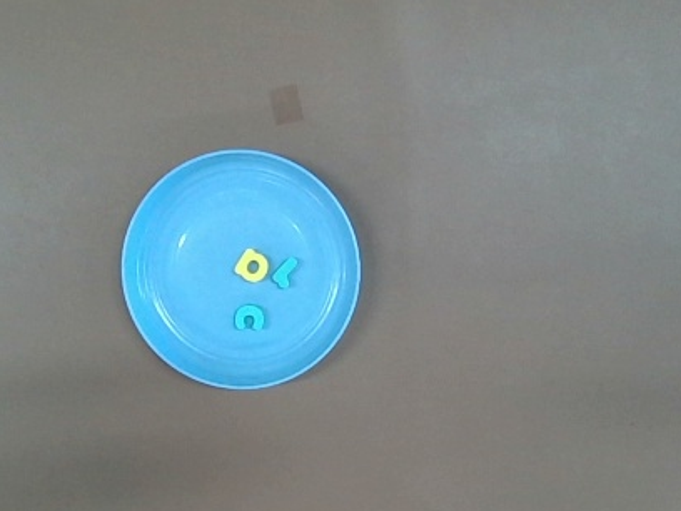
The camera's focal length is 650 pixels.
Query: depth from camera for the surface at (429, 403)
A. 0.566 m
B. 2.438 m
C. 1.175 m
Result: A
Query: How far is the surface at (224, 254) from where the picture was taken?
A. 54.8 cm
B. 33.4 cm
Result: A
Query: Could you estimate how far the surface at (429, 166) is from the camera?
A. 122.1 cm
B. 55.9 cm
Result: B
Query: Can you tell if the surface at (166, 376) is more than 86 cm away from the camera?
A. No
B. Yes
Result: A
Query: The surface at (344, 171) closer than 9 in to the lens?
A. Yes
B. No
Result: B
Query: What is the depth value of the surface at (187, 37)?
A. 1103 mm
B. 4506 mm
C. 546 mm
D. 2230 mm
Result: C
